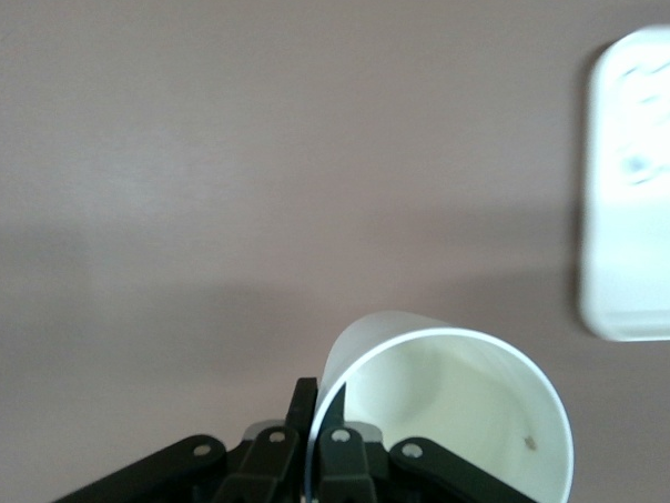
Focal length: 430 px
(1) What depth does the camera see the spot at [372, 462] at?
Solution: 11.4 centimeters
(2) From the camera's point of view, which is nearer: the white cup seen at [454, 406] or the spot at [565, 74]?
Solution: the white cup seen at [454, 406]
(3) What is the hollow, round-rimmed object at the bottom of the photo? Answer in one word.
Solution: Cup
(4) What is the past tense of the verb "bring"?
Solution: It is "brought".
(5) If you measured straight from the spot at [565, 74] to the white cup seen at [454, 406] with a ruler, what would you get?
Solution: 25.3 centimeters
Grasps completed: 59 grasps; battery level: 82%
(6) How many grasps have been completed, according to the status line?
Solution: 59 grasps have been completed.
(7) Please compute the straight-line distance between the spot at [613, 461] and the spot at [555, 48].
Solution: 32.4 centimeters
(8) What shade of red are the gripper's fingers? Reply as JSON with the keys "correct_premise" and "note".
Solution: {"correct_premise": false, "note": "The gripper's fingers are black, not red."}
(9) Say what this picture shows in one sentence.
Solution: A black gripper is at the rim of a white cup above a plain greyish surface, with a white, round-cornered object at the right edge.
